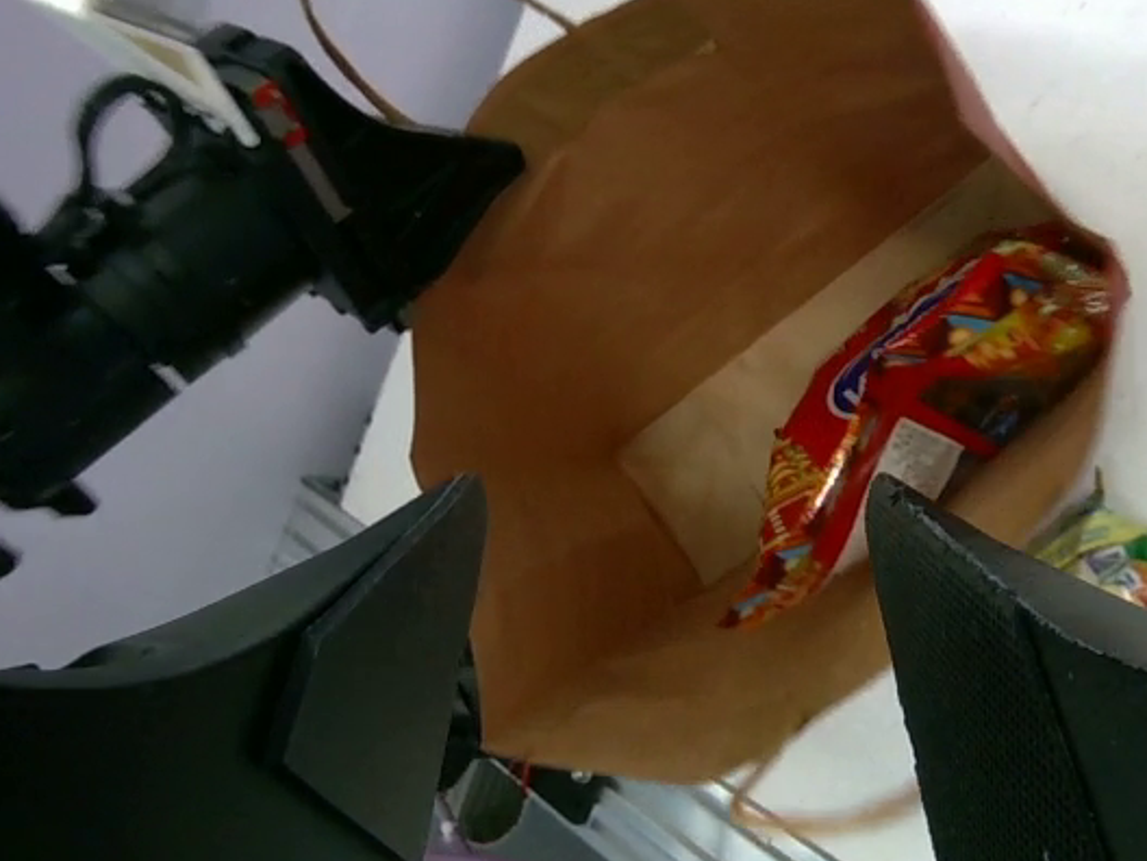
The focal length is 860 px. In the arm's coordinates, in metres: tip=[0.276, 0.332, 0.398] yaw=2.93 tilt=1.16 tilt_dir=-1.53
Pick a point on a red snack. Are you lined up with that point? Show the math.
Red snack: pixel (987, 342)
Where the gripper would land if lowered straight down: (1029, 531)
Gap right in the image: about 0.020 m (as if seen from straight overhead; perspective puts the point's pixel left of the landing spot)
Gap up in the image: about 0.066 m
Image right, in the arm's axes = (cos(yaw), sin(yaw)) = (cos(2.93), sin(2.93)) = (-0.978, 0.210)
Image up, in the arm's axes = (-sin(yaw), cos(yaw)) = (-0.210, -0.978)
Move = gap right * image right + gap up * image up = 0.020 * (-0.978, 0.210) + 0.066 * (-0.210, -0.978) = (-0.033, -0.060) m
New position = tip + move = (0.276, 0.332) + (-0.033, -0.060) = (0.243, 0.272) m
Distance to move = sqrt((-0.033)^2 + (-0.060)^2) = 0.068 m
Lined up (within 0.02 m)? 0.068 >= 0.02, so no
